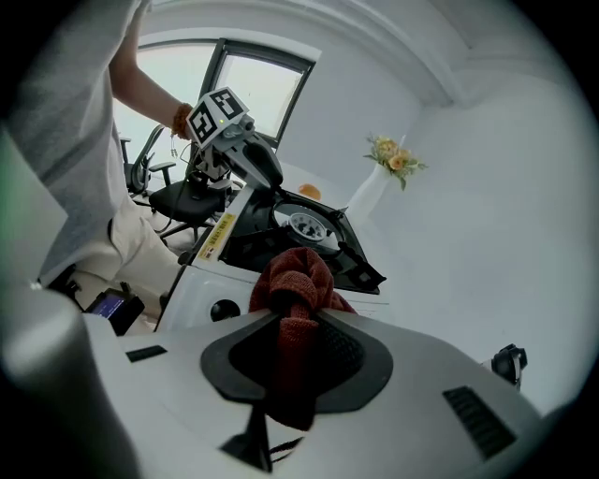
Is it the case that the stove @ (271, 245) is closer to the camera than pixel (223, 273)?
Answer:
no
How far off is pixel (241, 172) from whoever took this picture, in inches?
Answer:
8.9 inches
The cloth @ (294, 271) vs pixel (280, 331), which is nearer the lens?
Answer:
pixel (280, 331)
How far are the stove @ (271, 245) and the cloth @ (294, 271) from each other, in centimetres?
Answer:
7.0 centimetres
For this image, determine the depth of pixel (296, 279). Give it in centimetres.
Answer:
10.4 centimetres
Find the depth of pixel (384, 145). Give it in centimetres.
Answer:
39.0 centimetres
